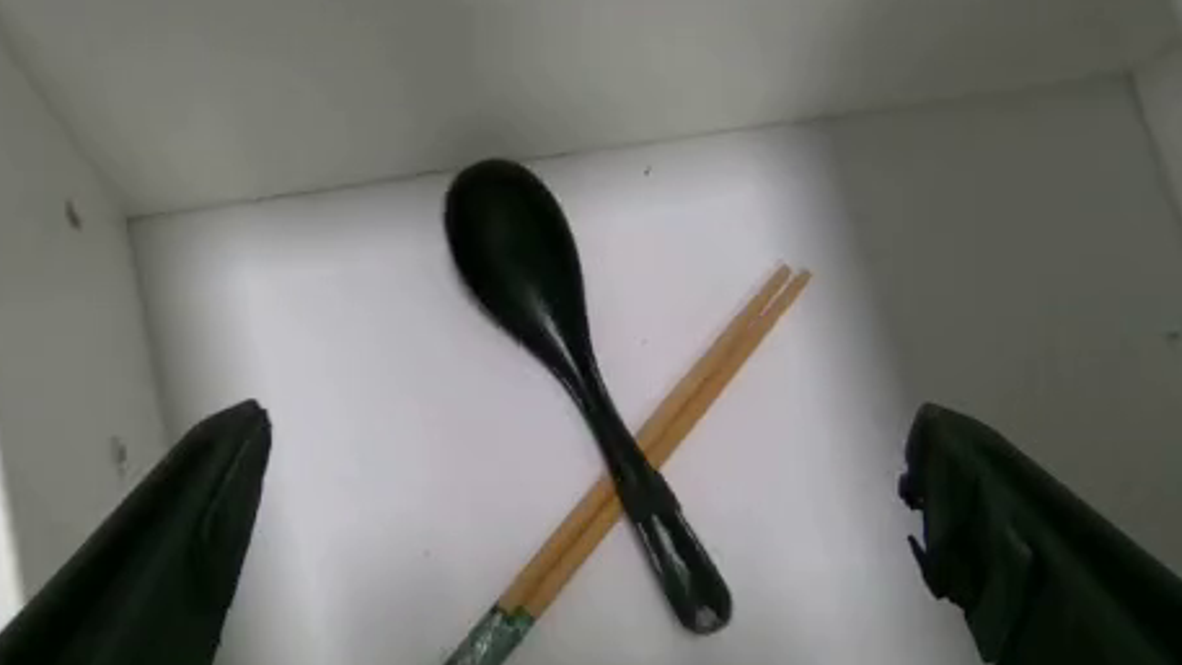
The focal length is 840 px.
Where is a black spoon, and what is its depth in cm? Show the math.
Position in the image: (503, 216)
Edges: (478, 166), (672, 610)
Span in pixels = √((672 − 478)² + (610 − 166)²) = 485 px
Actual span ≈ 16.2 cm
Depth = focal length × actual span / span in pixels = 840 × 16.2 / 485 = 28.1 cm
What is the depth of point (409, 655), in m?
0.268
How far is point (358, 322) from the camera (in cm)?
28.0
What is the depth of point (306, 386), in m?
0.274
